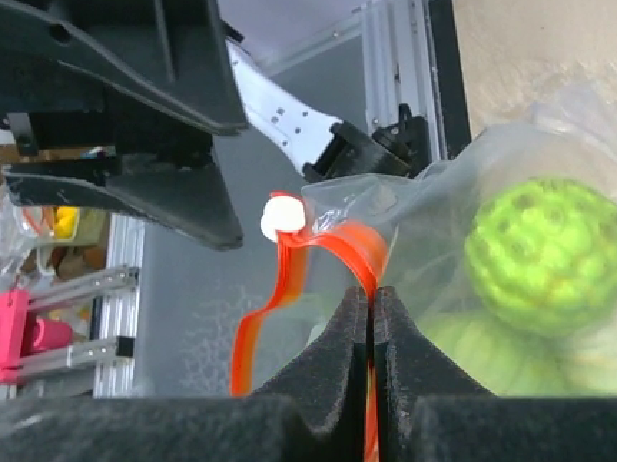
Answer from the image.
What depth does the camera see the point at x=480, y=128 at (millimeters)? It's 594mm away.
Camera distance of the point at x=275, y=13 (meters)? The point at x=275, y=13 sits about 0.765m away.
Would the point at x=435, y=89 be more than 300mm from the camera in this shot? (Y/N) Y
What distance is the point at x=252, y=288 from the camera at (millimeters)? About 730mm from the camera.
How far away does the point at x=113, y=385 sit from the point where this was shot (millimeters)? Roughly 854mm from the viewpoint.
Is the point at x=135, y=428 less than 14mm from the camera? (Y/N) N
